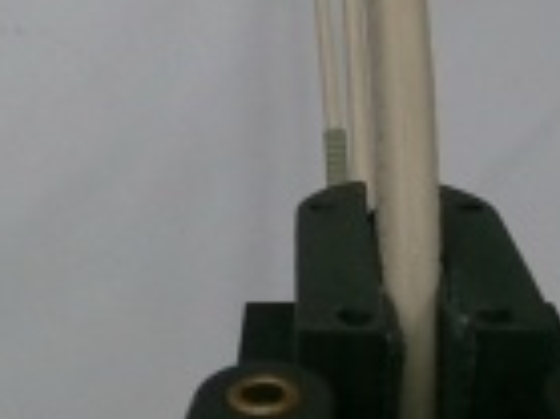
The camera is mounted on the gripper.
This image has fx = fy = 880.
estimated depth of point 489,275	3.4 inches.
point 143,46 depth value	12.2 inches.
farthest of point 90,404 and point 469,372	Point 90,404.
estimated depth of point 473,400	3.1 inches.
range point 473,400 to point 90,404	6.6 inches.
camera-to-point 78,134 distance	11.4 inches.
camera depth of point 513,400	3.1 inches.
Euclidean distance point 143,46 to point 469,372	9.8 inches.
